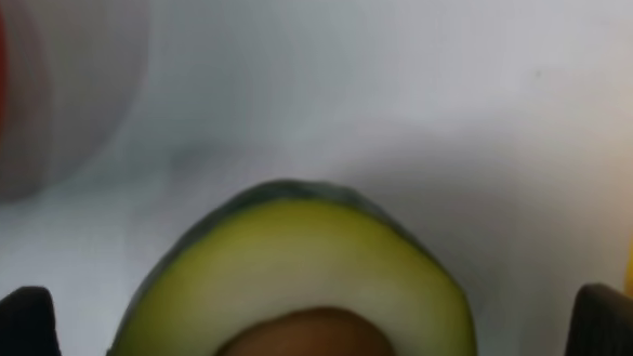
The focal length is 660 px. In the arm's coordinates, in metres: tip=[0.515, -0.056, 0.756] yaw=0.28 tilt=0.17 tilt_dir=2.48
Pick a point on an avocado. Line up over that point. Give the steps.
Avocado: at (294, 251)
Going straight down, the gripper lands at: (302, 303)
Gap right in the image ~ -0.001 m
Gap up in the image ~ 0.014 m
Image right, in the arm's axes = (cos(yaw), sin(yaw)) = (cos(0.28), sin(0.28)) = (0.961, 0.276)
Image up, in the arm's axes = (-sin(yaw), cos(yaw)) = (-0.276, 0.961)
Move = gap right * image right + gap up * image up = -0.001 * (0.961, 0.276) + 0.014 * (-0.276, 0.961) = (-0.005, 0.013) m
Target = tip + move = (0.515, -0.056) + (-0.005, 0.013) = (0.510, -0.043) m
Distance to move = sqrt((-0.005)**2 + 0.013**2) = 0.014 m
Lined up already (within 0.02 m)? 0.014 < 0.02, so yes
